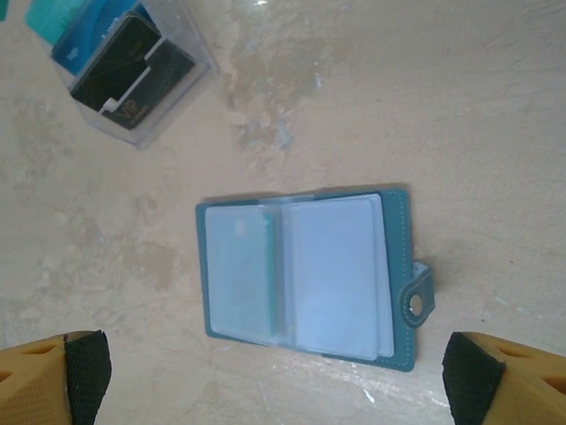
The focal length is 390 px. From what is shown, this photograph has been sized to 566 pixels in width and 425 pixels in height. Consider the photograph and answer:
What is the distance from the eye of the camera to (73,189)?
0.39m

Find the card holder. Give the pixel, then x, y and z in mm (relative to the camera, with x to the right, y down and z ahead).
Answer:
(303,272), at (13, 38, 249)

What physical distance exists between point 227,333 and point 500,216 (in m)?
0.20

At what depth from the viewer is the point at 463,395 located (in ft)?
0.28

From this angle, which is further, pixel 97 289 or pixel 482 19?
pixel 97 289

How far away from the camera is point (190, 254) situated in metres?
0.31

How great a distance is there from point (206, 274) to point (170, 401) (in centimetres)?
12.5

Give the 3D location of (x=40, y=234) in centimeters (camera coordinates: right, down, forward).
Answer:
(-27.9, 2.6, 43.1)

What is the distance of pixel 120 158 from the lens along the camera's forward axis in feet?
1.16

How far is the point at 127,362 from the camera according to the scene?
14.03 inches

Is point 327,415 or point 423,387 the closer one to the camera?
point 423,387

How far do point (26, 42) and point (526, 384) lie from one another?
0.55 m

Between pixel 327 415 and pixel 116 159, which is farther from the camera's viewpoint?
pixel 116 159

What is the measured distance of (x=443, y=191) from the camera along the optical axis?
214 mm

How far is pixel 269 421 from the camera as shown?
276mm

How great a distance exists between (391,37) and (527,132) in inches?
3.59

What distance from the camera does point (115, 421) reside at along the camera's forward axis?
368 mm

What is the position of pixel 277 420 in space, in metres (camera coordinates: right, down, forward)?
(-0.004, 0.148, 0.273)
